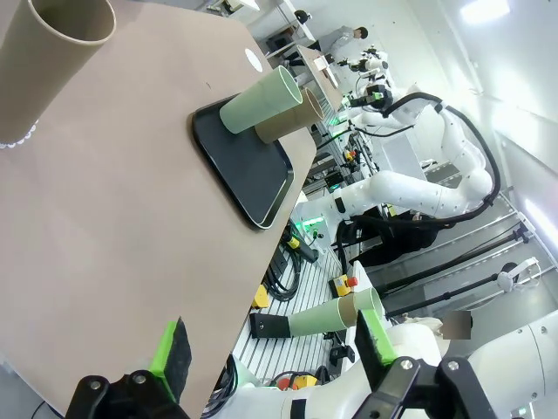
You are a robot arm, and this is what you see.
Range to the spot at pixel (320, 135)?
Maybe 261.2 cm.
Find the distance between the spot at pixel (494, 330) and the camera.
The spot at pixel (494, 330) sits about 246.5 cm away.
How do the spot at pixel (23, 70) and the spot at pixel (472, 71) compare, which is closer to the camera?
the spot at pixel (23, 70)
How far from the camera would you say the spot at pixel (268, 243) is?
Maybe 60.6 cm.
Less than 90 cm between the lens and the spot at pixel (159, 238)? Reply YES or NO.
YES
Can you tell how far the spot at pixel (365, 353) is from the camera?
Maybe 11.7 cm.
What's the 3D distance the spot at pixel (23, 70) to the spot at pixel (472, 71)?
Looks like 479.0 cm.
